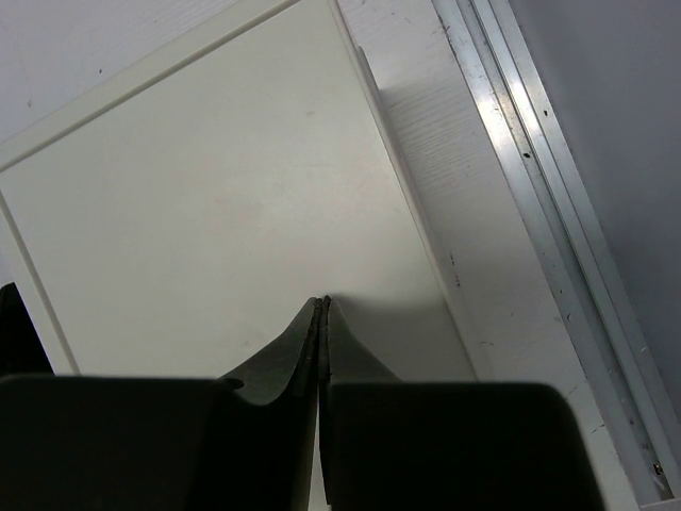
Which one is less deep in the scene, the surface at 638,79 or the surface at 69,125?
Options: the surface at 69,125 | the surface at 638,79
the surface at 69,125
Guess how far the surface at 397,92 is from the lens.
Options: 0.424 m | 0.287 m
0.287 m
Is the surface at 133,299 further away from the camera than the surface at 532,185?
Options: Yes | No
No
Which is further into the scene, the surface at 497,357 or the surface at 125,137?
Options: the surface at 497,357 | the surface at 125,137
the surface at 497,357
